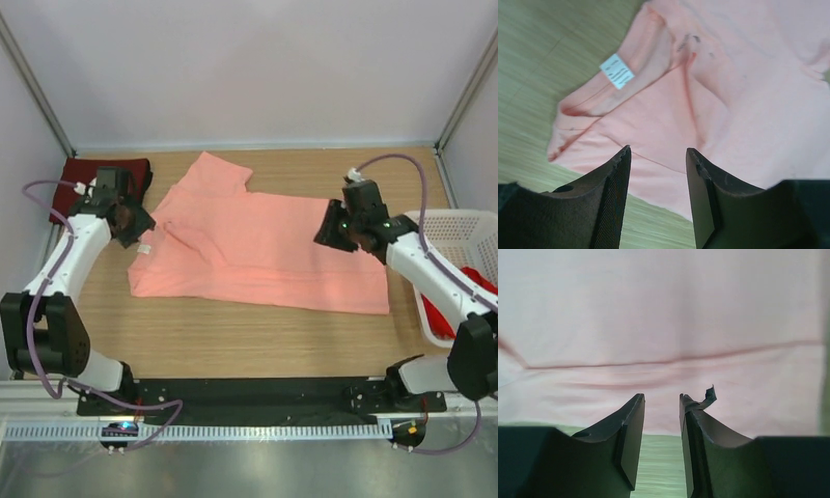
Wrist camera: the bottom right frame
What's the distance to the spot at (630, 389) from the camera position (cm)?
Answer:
Close to 29 cm.
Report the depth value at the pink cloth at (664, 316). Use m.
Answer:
Estimated at 0.25 m.
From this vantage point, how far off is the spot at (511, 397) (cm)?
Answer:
Close to 38 cm.
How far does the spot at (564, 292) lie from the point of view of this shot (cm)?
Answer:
About 28 cm.
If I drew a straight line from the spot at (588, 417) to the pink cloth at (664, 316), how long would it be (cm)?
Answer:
Best guess: 21 cm.
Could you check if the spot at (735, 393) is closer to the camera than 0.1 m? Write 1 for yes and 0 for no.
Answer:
0
